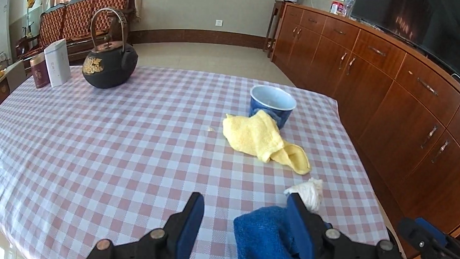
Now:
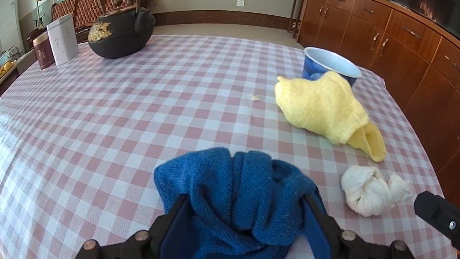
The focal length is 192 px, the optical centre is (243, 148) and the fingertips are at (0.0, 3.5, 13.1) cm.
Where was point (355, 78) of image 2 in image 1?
[290, 110]
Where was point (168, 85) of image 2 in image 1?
[148, 118]
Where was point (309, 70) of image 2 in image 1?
[253, 106]
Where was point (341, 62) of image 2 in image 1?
[282, 97]
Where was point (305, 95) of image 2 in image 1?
[240, 129]
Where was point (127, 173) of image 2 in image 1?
[123, 182]
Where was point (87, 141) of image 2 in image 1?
[91, 159]
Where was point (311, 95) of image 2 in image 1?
[244, 129]
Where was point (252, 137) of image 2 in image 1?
[205, 158]
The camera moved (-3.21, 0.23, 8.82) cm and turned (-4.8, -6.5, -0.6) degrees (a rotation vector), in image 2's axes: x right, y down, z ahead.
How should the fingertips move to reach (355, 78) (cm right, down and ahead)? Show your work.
Same point in image 1: (290, 110)
Lens distortion: too large to triangulate
Estimated depth ≈ 19.8 cm
Right of the camera ≈ 14.1 cm
Down from the camera ≈ -8.7 cm
From the fingertips = (right, down, depth) − fingertips = (14.1, -8.7, 19.8) − (0.0, 3.5, 13.1) = (14.1, -12.2, 6.7) cm
Between the fingers? no
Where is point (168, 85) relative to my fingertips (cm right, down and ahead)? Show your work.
Same point in image 1: (148, 118)
Lens distortion: too large to triangulate
Estimated depth ≈ 23.0 cm
Right of the camera ≈ -9.9 cm
Down from the camera ≈ -8.3 cm
From the fingertips = (right, down, depth) − fingertips = (-9.9, -8.3, 23.0) − (0.0, 3.5, 13.1) = (-9.9, -11.8, 9.9) cm
Between the fingers? no
